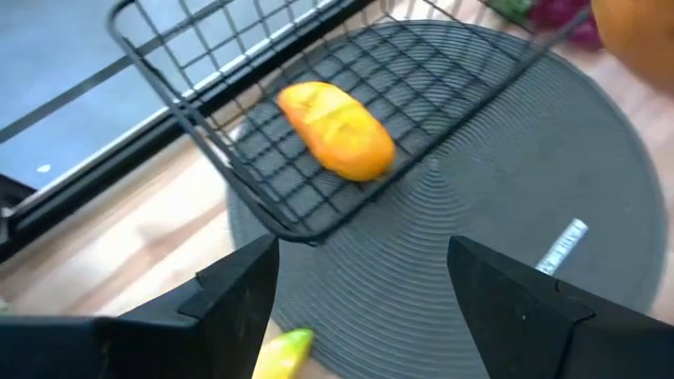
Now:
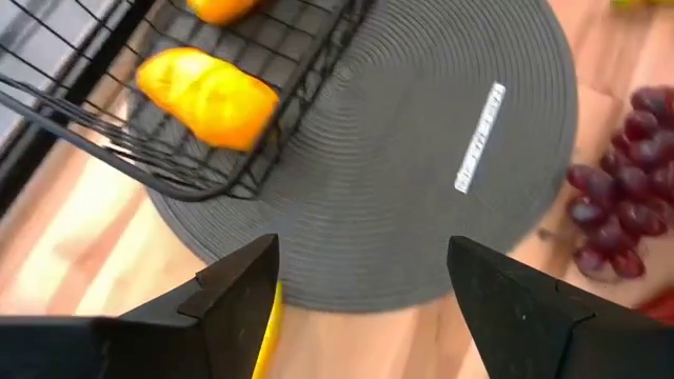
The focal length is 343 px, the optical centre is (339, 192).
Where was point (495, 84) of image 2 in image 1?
[576, 221]
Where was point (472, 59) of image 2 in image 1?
[559, 189]
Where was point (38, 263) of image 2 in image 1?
[120, 233]
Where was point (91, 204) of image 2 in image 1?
[180, 200]
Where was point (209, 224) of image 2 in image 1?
hidden
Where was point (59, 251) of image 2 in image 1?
[139, 230]
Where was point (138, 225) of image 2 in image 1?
[209, 232]
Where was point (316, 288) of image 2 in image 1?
[342, 353]
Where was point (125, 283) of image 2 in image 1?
[179, 279]
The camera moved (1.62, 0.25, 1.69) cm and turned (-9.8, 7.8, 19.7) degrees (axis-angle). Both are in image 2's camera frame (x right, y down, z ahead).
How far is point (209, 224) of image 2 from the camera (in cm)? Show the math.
Match in image 1: hidden, so can't triangulate
Depth by eye ≈ 26.0 cm
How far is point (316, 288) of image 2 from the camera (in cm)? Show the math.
Match in image 1: (342, 353)
Lens distortion: small
With the camera's turn undone = (342, 353) rotated by (9.8, -7.8, -19.7) degrees = (338, 285)
Parallax in x = 338 − 316 = 22 px
Pixels from centre = 338 − 339 = -1 px
Depth = (focal length × move right − pixels from centre × move ahead) ÷ parallax = (343 × 1.62 − (-1) × 1.69) ÷ 22 = (555.66 − (-1.69)) ÷ 22 = 557.35 ÷ 22 = 25.3 cm
